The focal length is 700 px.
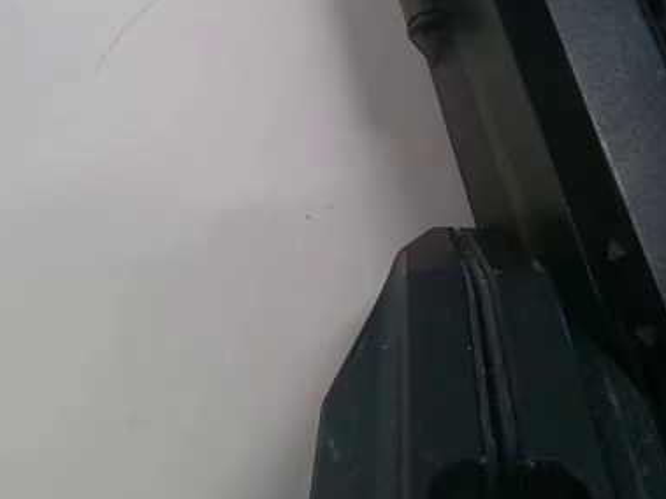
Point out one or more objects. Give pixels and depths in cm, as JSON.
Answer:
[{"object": "case", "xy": [654, 125], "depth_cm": 7.4}]

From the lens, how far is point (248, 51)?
0.11 metres

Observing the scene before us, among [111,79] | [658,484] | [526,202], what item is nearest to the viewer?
[658,484]

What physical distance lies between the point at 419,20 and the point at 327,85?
0.02 metres

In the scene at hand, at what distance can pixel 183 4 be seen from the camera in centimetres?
11.4

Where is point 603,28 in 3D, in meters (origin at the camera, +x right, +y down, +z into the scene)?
(0.032, -0.026, 0.078)

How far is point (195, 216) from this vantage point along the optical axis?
10.3 centimetres

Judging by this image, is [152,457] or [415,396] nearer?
[415,396]

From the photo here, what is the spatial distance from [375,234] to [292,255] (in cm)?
1.3

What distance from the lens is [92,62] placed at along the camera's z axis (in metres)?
0.11

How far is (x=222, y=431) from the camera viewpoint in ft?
0.31

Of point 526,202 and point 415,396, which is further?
point 526,202

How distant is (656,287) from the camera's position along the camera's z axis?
0.07 meters

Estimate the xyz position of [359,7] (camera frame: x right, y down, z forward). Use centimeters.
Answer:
(0.5, -4.2, 11.7)

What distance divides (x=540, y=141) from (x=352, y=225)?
35 mm

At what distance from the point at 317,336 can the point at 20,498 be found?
0.04 m

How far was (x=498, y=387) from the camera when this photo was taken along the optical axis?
0.206 ft

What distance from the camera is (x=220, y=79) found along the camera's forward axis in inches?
4.35
